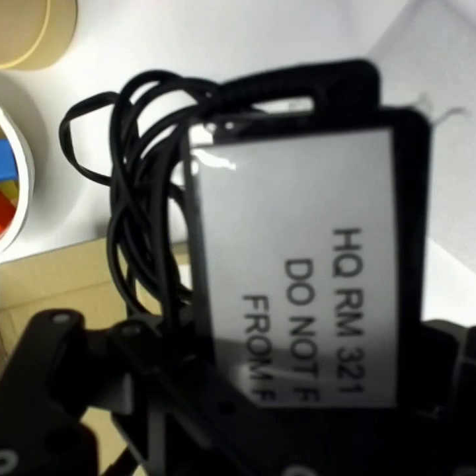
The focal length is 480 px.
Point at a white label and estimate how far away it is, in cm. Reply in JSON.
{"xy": [297, 197], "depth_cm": 10.3}
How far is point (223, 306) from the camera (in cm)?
11.3
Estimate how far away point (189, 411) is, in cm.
8.6
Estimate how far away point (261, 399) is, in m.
0.119
